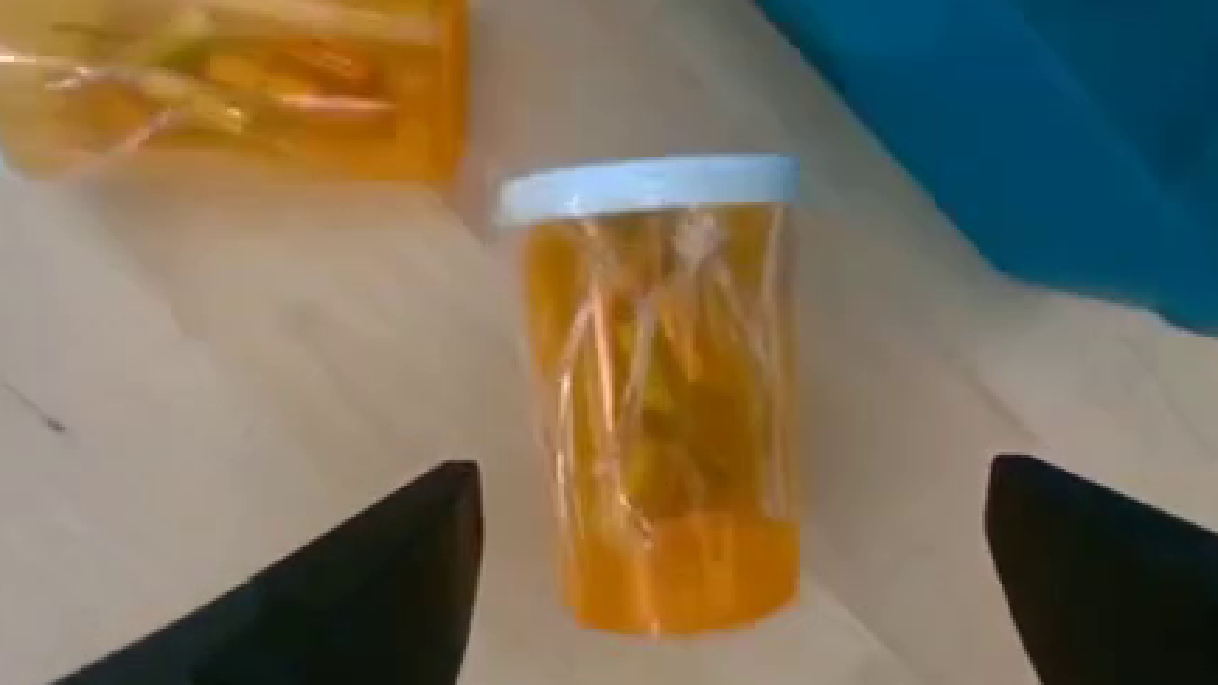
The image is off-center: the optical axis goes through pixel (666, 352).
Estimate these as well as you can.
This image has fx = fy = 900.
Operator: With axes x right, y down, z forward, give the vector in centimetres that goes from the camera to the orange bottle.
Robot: (-0.1, 0.7, 12.2)
